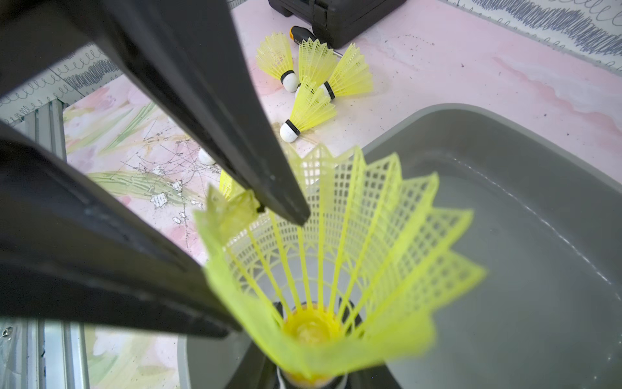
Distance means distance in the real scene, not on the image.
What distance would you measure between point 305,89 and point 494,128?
0.218 m

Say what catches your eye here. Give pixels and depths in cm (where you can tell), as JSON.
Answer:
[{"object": "orange-and-black screwdriver", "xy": [298, 33], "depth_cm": 38.8}, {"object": "neon yellow shuttlecock", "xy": [353, 252]}]

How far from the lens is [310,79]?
324 millimetres

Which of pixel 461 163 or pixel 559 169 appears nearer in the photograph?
pixel 559 169

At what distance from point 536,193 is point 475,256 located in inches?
3.22

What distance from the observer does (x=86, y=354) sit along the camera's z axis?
0.239m

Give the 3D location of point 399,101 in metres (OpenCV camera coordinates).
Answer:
(0.133, -0.120, 0.316)

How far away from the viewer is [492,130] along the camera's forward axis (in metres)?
0.215

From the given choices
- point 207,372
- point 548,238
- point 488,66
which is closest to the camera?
point 207,372

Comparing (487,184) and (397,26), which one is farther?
(397,26)

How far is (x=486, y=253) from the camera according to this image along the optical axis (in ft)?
0.703

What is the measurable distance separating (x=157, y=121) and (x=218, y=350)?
364 mm

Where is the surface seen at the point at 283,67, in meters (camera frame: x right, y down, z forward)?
(-0.038, -0.182, 0.346)

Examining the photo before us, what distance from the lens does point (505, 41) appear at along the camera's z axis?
0.331 metres

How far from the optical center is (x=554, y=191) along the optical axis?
0.653 feet

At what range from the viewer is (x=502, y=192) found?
0.766ft

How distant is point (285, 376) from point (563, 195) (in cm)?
27.3

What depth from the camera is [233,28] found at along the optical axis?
3.8 cm
